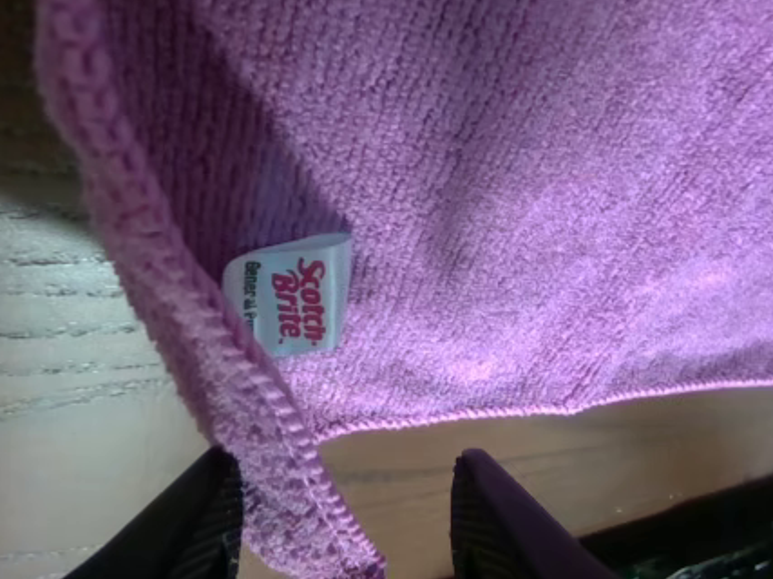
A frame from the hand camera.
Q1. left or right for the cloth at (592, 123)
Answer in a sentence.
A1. With respect to the fingers, the cloth at (592, 123) is located on the right.

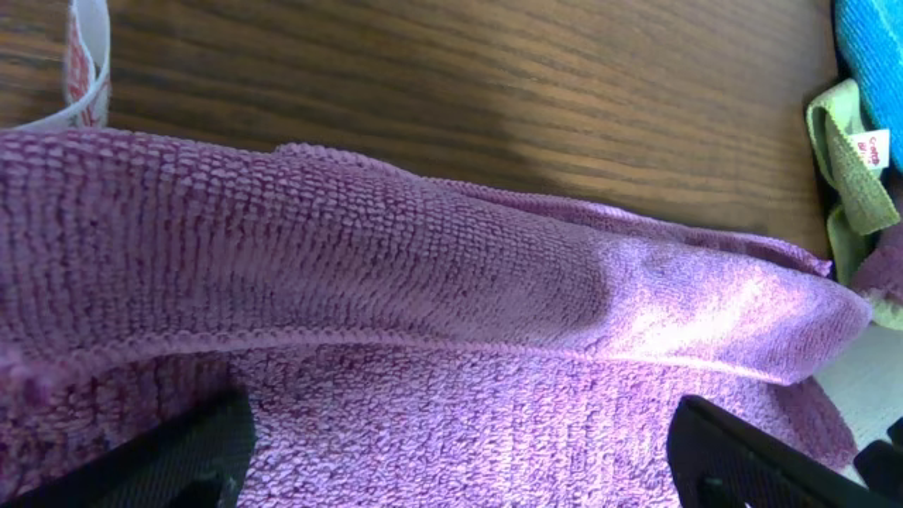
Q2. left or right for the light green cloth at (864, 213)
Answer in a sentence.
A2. With respect to the fingers, the light green cloth at (864, 213) is located on the right.

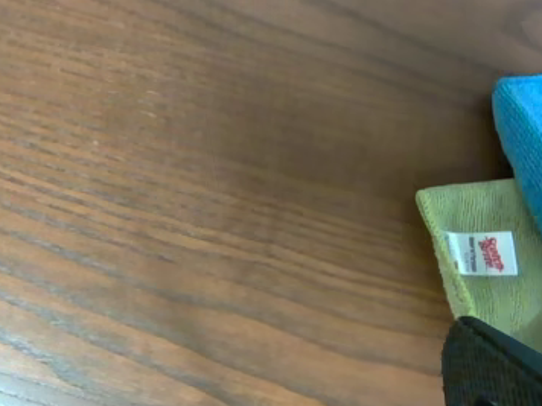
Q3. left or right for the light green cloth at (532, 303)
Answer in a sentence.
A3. With respect to the fingers, the light green cloth is located on the right.

